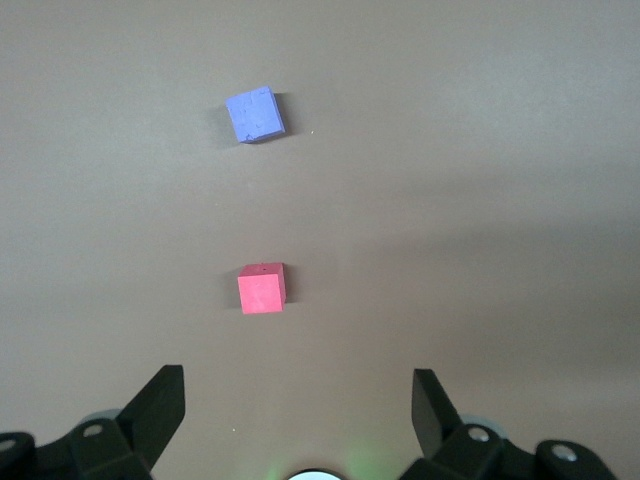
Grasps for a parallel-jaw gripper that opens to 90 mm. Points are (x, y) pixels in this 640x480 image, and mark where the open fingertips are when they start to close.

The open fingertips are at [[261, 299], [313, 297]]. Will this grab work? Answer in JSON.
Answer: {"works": false, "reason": "finger_hits_object"}

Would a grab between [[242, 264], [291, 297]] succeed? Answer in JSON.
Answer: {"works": true}

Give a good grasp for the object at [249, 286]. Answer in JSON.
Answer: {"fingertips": [[237, 288], [289, 285]]}

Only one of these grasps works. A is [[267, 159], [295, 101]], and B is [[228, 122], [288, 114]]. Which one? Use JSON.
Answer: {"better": "B", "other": "slips"}

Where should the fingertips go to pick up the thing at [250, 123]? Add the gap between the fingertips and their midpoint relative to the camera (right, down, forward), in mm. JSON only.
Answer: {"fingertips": [[229, 125], [285, 108]], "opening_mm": 82, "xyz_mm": [-92, -179, 543]}

